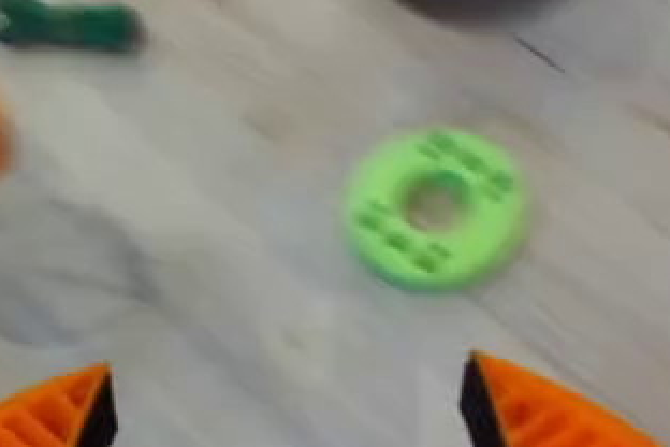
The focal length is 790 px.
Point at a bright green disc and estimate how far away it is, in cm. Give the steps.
Position in the image: (424, 256)
Edges: (346, 209), (522, 209)
Size in pixels = 522 - 346 = 176 px
Actual size ≈ 8.9 cm
Depth = focal length × actual size / size in pixels = 790 × 8.9 / 176 = 39.9 cm
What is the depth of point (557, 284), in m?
0.40
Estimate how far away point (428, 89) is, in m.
0.45
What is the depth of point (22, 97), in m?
0.49
